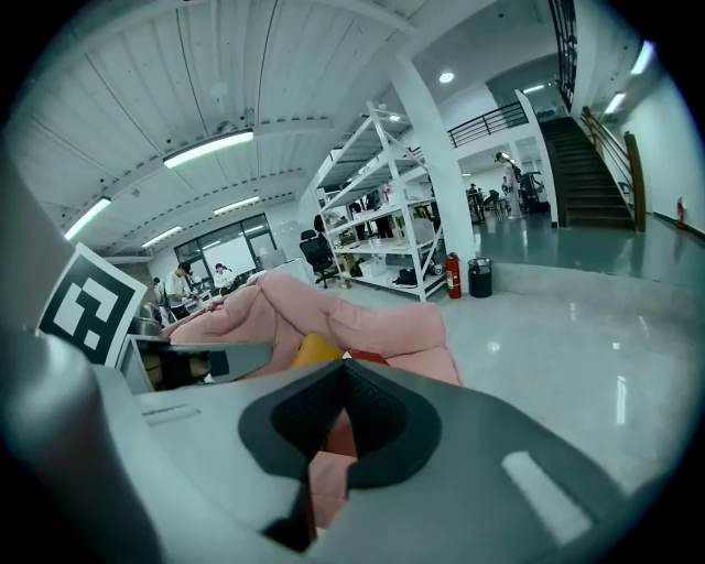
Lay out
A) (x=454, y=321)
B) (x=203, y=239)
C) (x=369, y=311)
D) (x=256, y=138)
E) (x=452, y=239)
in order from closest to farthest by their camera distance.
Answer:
(x=369, y=311) → (x=454, y=321) → (x=452, y=239) → (x=256, y=138) → (x=203, y=239)

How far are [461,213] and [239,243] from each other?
18.950ft

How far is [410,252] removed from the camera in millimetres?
1448

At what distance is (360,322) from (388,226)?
3.400 metres

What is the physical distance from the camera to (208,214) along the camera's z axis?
3899 millimetres

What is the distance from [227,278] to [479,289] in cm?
558.5

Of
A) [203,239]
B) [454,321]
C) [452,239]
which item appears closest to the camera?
[454,321]

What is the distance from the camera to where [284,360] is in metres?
0.493

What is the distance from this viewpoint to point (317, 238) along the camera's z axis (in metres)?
3.621

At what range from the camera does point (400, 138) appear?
61.87 inches

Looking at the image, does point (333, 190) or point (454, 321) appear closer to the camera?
point (454, 321)

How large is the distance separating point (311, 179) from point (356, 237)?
2.324m

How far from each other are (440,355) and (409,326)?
0.482ft

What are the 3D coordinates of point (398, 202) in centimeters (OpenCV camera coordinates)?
(41.5, -66.7, 134.1)

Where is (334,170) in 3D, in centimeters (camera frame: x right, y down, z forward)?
(-22.7, -154.1, 211.0)

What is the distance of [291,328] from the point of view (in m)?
0.597

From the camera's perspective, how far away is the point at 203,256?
438.8 cm

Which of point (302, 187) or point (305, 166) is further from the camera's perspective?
point (302, 187)

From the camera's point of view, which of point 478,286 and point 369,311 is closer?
point 369,311

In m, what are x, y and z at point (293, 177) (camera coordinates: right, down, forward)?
(-1.440, -2.564, 3.730)

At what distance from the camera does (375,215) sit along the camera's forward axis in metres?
1.676

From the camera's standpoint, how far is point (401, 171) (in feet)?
5.524

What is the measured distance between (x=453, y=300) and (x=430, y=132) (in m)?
1.669
